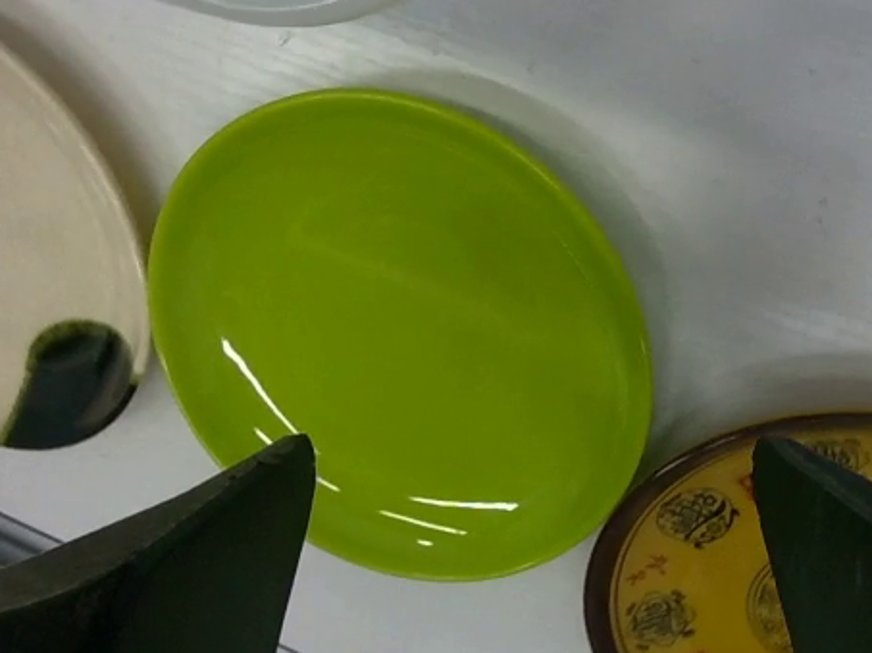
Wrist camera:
Q1. The lime green plate at (382,284) right of jaws?
Options: Yes | No
A1. No

Q2. The lime green plate at (382,284) is the target. Which way does the cream plate at (31,313) have to move in the image to reach it, right or left?
Options: left | right
A2. right

